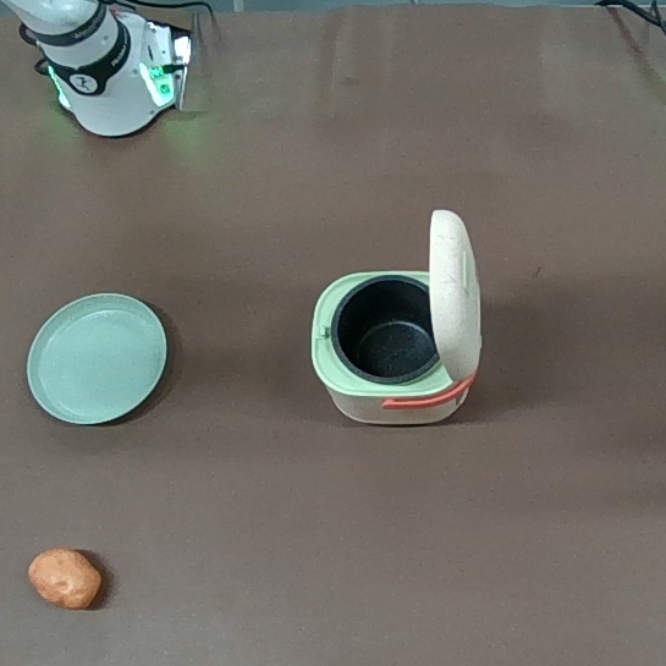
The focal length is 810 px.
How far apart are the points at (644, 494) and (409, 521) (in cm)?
31.4
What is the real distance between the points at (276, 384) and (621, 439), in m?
0.486
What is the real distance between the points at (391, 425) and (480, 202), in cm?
38.0
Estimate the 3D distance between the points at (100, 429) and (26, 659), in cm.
30.6
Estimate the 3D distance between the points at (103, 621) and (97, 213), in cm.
61.4
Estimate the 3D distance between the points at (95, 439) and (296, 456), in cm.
28.3
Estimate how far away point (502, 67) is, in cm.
131.7
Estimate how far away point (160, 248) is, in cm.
122.2
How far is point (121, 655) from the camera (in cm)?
101.3
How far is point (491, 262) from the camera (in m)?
1.207
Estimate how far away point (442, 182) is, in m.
1.244
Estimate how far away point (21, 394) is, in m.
1.133
